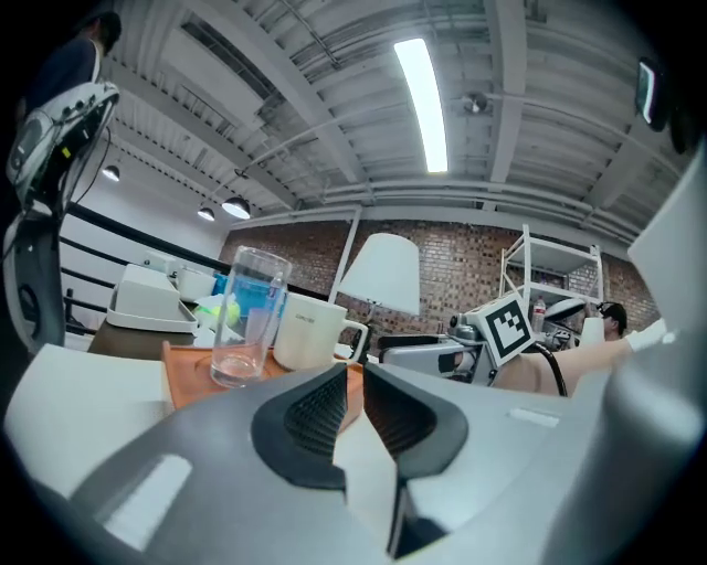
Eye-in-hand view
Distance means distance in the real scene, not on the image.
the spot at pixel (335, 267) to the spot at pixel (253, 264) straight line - 2.58 metres
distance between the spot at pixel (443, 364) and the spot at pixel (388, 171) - 2.78 metres
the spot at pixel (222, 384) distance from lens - 0.11 metres
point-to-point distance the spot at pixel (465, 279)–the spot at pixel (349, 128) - 2.41 metres
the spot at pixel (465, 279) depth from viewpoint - 1.84 metres
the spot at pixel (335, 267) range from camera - 2.70 metres
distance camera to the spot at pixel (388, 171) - 2.25 metres
